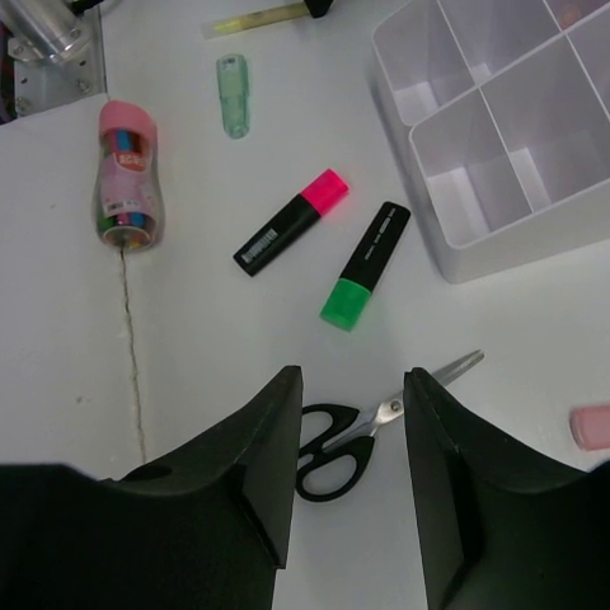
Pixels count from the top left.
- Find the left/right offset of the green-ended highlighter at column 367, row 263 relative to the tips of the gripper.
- right by 1.0 cm
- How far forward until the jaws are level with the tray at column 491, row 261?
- 16.3 cm
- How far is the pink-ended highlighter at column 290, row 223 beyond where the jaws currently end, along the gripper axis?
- 22.4 cm
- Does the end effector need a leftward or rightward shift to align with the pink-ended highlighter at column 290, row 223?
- left
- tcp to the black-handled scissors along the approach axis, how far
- 7.6 cm
